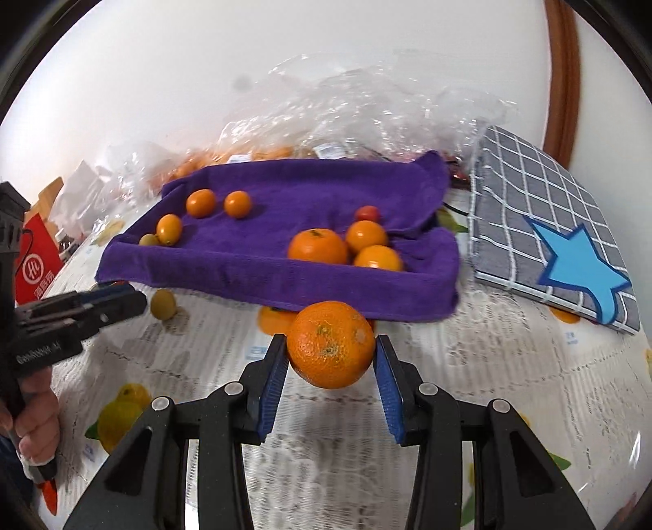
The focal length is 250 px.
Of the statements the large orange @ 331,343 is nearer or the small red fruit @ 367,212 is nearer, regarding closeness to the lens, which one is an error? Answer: the small red fruit is nearer
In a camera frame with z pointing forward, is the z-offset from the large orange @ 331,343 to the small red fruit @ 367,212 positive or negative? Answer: positive
